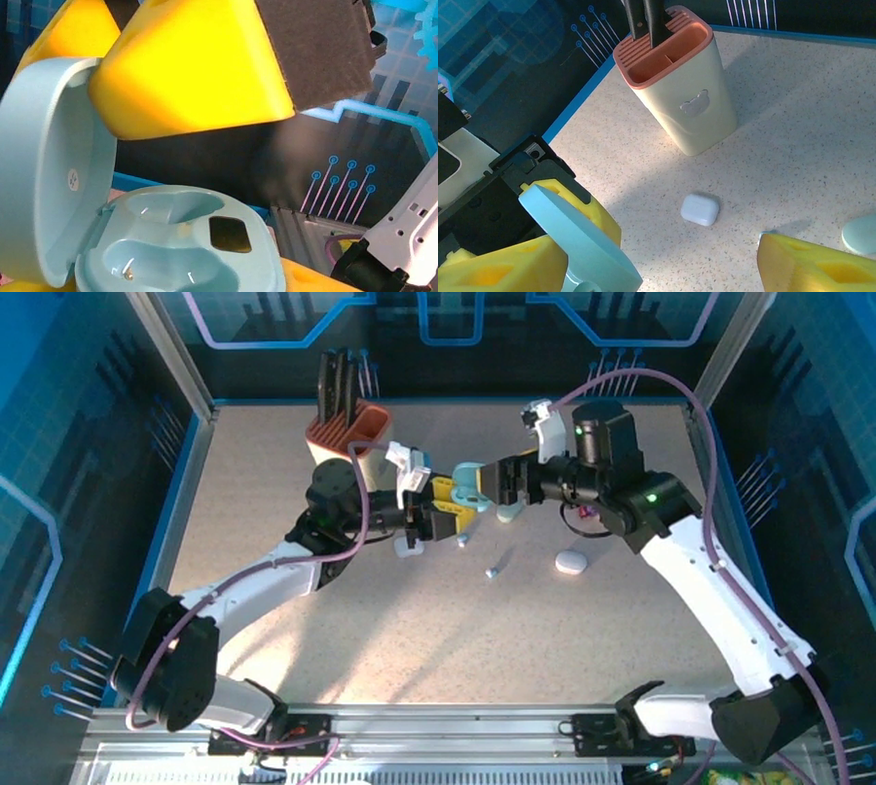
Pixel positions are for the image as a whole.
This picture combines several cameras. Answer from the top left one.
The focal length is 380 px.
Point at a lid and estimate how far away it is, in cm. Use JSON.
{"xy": [39, 173], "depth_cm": 5.1}
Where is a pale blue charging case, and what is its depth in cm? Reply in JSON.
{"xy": [180, 285], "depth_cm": 6.9}
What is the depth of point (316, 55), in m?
0.081
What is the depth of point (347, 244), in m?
0.663
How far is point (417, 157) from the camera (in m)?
0.688
